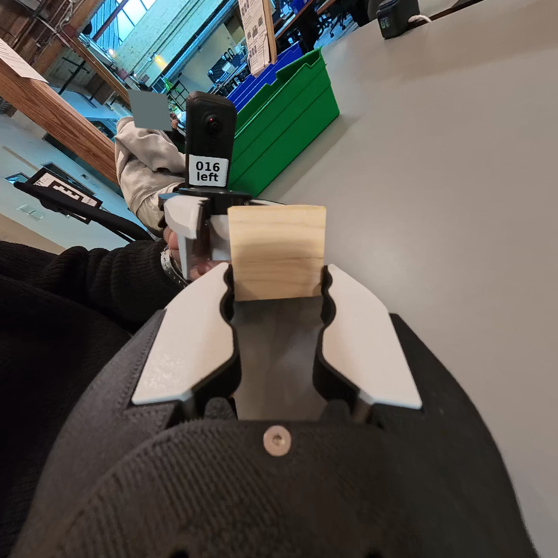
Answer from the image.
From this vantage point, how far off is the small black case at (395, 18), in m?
0.460 metres or so.
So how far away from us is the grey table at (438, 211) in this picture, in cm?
About 19.7 centimetres.
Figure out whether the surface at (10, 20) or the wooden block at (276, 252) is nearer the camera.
Should be the wooden block at (276, 252).
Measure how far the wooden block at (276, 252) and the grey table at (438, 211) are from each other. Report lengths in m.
Estimated: 0.158 metres.
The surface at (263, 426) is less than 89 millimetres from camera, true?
Yes
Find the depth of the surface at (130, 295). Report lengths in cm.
The depth is 34.5 centimetres.
